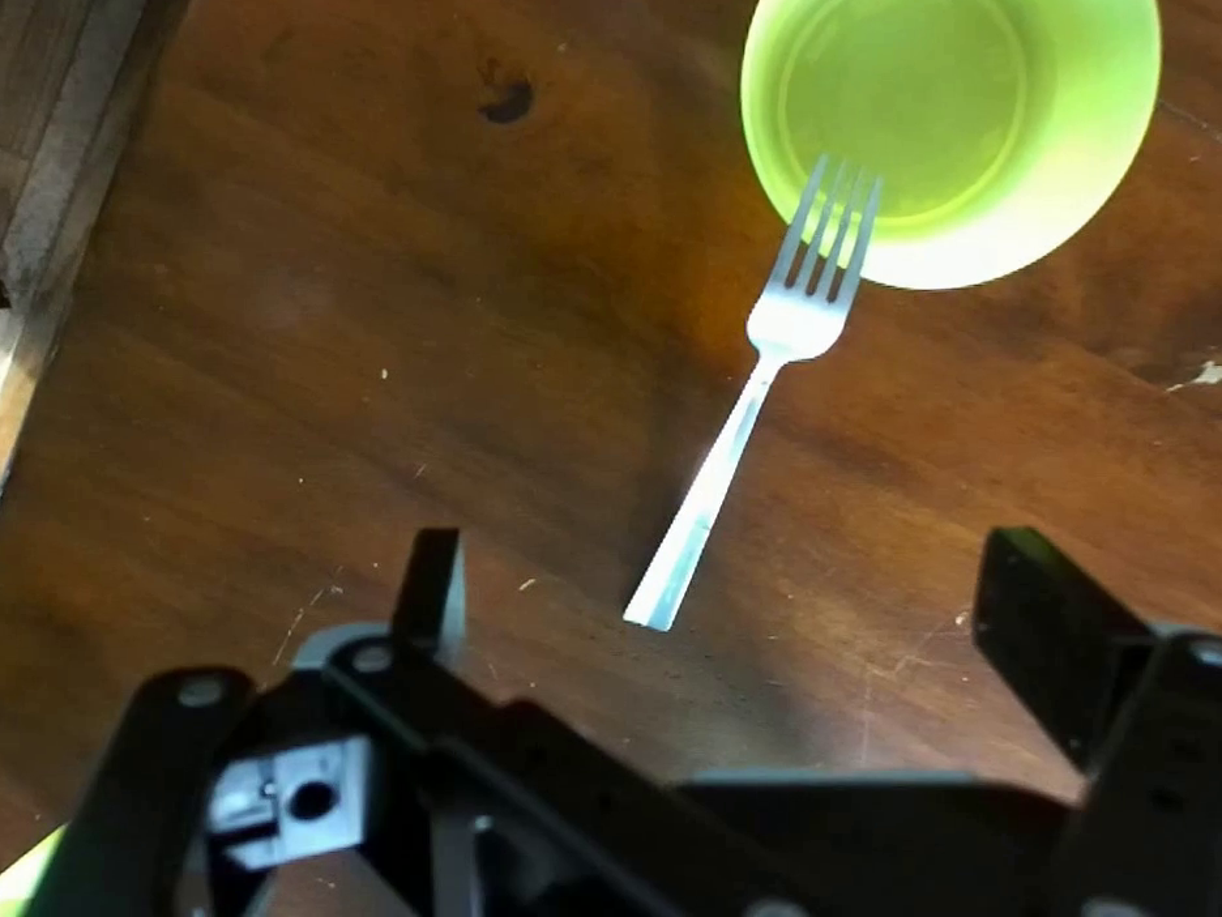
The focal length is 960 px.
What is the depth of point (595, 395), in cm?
35.7
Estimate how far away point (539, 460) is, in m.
0.364
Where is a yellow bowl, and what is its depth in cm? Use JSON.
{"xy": [970, 82], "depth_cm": 32.3}
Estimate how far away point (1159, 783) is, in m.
0.086
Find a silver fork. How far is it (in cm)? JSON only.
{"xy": [795, 320], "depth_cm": 30.0}
